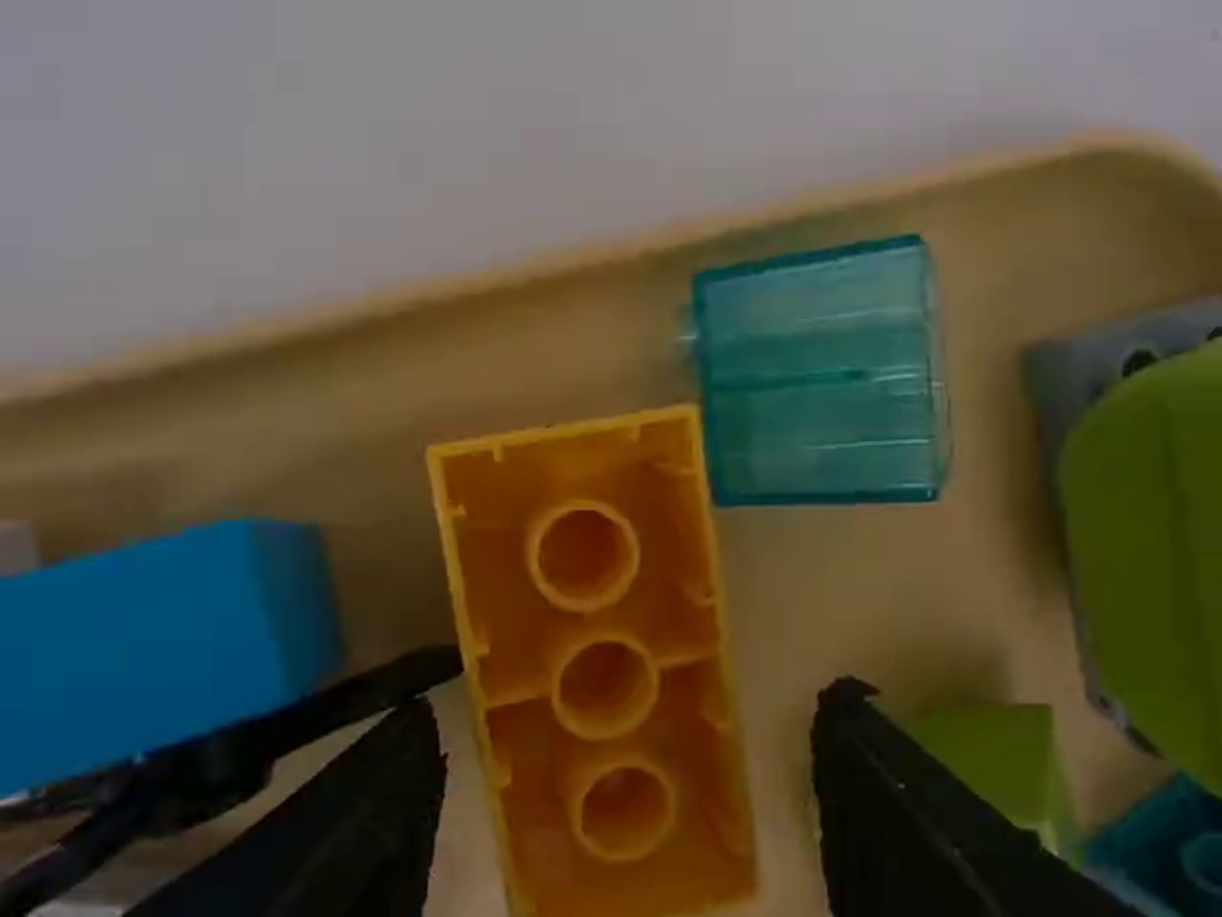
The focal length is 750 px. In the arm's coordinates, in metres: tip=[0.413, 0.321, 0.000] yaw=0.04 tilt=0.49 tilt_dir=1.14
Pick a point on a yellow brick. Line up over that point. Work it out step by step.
Yellow brick: at (606, 660)
Where the gripper would land: (631, 736)
Gap right in the image ≈ -0.004 m
Gap up in the image ≈ 0.011 m
Image right, in the arm's axes = (cos(yaw), sin(yaw)) = (cos(0.04), sin(0.04)) = (0.999, 0.040)
Image up, in the arm's axes = (-sin(yaw), cos(yaw)) = (-0.040, 0.999)
Move = gap right × image right + gap up × image up = -0.004 × (0.999, 0.040) + 0.011 × (-0.040, 0.999) = (-0.004, 0.011) m
Goal = tip + move = (0.413, 0.321) + (-0.004, 0.011) = (0.409, 0.332) m
Length of the move = √((-0.004)² + 0.011²) = 0.012 m
Lined up to begin with (within 0.02 m)? 0.012 < 0.02, so yes
